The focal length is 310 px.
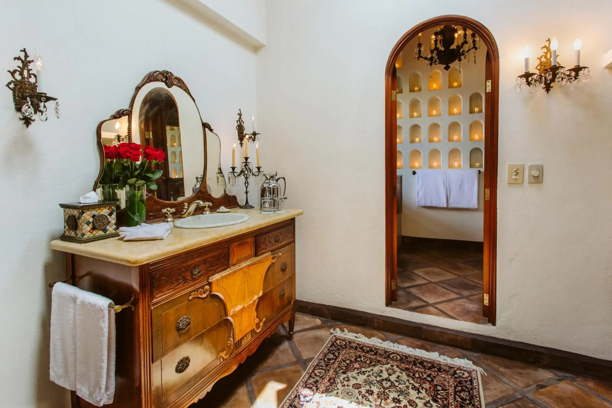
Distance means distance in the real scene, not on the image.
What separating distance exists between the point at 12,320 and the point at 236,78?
2.06 meters

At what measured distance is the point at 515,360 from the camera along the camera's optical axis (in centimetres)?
200

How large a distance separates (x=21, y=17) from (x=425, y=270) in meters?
3.71

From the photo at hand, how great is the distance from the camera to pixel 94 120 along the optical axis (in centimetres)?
156

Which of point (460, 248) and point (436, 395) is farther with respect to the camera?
point (460, 248)

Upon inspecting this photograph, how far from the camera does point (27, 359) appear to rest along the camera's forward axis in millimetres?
1354

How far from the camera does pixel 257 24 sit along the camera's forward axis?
103 inches

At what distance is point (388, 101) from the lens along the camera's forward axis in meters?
2.32

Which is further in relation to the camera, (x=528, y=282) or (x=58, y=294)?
(x=528, y=282)

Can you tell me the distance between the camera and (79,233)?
132 centimetres

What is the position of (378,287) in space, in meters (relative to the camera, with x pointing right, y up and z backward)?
(0.57, -0.66, -2.46)

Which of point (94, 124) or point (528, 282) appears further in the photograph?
point (528, 282)

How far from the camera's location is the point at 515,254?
80.0 inches

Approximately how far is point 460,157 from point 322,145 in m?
2.59

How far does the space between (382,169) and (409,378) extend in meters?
1.39

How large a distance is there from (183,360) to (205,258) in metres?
0.44

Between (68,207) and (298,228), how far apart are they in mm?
1706

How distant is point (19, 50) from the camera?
129 centimetres

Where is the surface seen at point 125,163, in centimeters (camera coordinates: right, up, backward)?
(-88, 20, -152)

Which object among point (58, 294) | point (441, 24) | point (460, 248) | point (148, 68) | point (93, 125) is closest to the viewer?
point (58, 294)

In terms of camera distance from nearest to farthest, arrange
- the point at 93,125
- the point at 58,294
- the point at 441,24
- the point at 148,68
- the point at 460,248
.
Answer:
the point at 58,294 < the point at 93,125 < the point at 148,68 < the point at 441,24 < the point at 460,248

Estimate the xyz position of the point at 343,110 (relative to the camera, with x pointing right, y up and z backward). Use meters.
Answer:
(0.29, 0.74, -2.47)

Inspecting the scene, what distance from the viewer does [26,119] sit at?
4.29 feet
